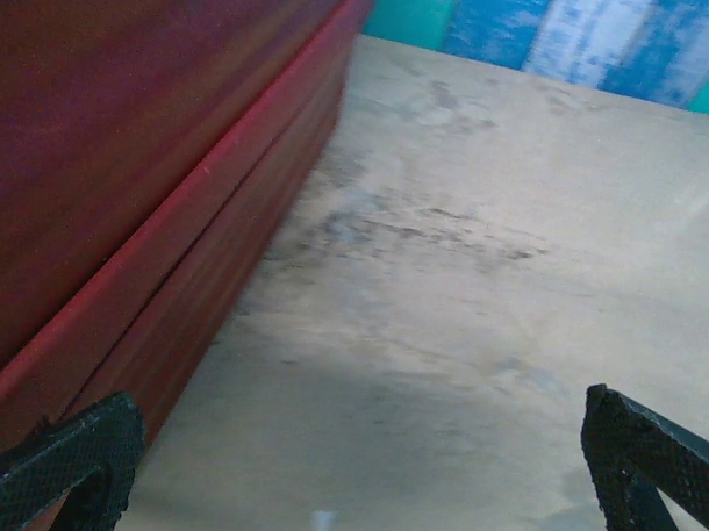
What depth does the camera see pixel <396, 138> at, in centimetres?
about 39.0 centimetres

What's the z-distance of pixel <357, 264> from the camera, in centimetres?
about 30.0 centimetres

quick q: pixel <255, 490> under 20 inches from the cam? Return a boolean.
true

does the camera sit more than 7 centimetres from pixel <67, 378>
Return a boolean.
true

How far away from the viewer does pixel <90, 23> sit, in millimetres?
about 92 millimetres

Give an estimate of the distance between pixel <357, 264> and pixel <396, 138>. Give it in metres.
about 0.145 metres

